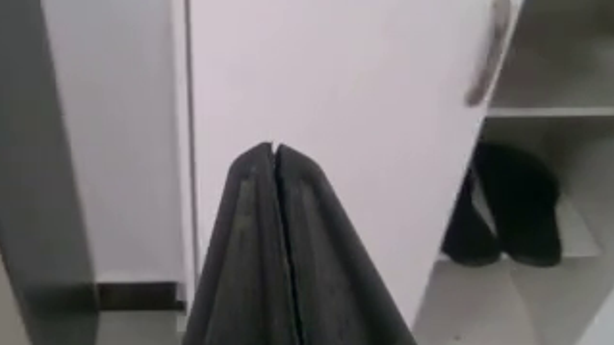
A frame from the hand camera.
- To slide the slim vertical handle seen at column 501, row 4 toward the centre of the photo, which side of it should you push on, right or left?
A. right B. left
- A
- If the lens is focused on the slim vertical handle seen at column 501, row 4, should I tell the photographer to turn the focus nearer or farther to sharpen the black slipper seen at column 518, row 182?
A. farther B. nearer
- A
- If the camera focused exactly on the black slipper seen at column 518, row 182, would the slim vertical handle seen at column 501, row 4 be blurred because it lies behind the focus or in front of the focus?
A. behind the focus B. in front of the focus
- B
